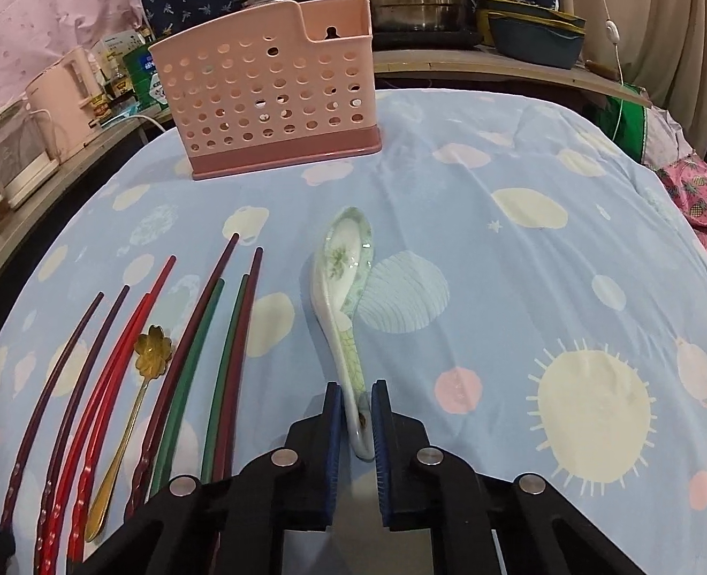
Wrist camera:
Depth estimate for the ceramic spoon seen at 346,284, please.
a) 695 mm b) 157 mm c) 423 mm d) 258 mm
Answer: b
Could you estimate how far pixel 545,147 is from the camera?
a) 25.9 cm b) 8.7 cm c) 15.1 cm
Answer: a
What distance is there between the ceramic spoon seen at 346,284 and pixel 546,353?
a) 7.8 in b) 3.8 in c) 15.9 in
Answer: b
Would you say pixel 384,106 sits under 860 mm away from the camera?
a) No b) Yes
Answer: b
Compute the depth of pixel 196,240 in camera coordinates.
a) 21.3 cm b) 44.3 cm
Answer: a
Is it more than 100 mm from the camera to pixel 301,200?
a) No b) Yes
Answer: b
